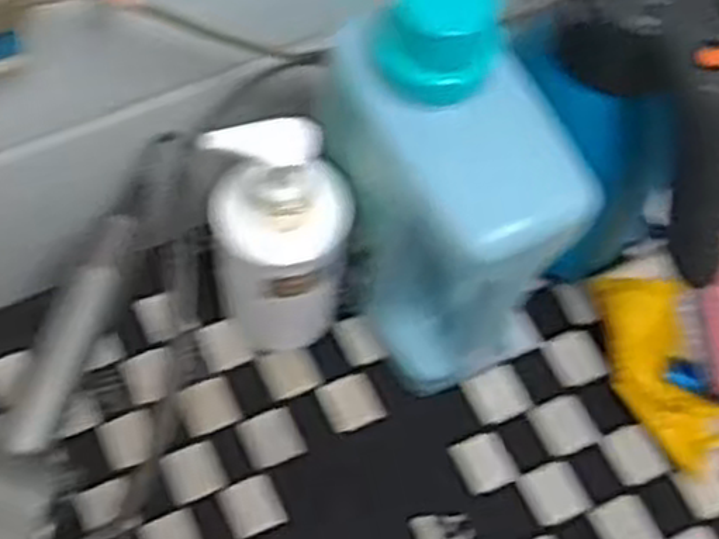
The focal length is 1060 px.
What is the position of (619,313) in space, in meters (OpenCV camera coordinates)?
(0.165, 0.027, 0.702)

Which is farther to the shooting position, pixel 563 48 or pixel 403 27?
pixel 563 48

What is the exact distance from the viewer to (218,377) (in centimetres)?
69.9

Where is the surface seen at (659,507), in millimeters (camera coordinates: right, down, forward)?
(185, 148, 692)

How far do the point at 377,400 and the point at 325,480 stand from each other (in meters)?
0.06

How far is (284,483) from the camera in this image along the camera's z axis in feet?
2.22

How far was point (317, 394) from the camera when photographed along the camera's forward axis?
700mm

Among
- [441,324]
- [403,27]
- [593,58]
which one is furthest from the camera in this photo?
[441,324]

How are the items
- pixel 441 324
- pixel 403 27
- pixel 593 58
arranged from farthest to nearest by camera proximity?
1. pixel 441 324
2. pixel 593 58
3. pixel 403 27

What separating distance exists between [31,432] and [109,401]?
7.5 cm

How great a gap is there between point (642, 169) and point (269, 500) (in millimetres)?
301

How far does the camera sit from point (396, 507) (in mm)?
674

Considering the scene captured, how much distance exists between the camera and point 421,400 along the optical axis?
70.0 cm

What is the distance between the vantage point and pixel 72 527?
650 millimetres

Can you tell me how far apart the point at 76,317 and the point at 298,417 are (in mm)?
159

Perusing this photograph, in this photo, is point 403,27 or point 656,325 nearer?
point 403,27

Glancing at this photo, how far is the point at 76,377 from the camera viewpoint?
26.22 inches

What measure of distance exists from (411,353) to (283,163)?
7.50 inches

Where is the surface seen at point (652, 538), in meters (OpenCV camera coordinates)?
(0.177, 0.164, 0.681)

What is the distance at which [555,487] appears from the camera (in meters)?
0.69

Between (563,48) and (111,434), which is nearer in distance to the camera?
(563,48)

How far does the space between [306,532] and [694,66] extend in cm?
35.5

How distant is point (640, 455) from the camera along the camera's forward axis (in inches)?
27.67
